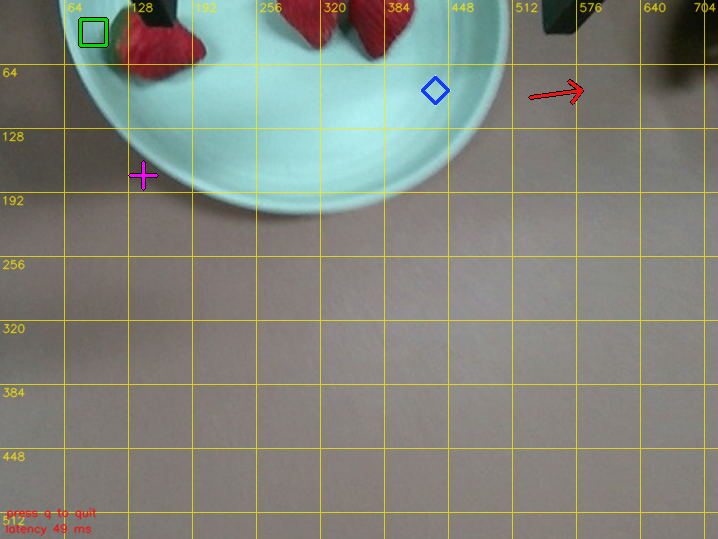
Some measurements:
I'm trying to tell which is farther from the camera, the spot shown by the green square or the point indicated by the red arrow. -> point indicated by the red arrow
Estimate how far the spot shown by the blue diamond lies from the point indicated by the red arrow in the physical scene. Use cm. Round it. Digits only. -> 8
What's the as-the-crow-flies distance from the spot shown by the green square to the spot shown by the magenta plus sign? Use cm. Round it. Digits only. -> 6
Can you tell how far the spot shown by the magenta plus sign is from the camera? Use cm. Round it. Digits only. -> 27
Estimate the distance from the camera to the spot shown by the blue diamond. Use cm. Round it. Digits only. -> 30
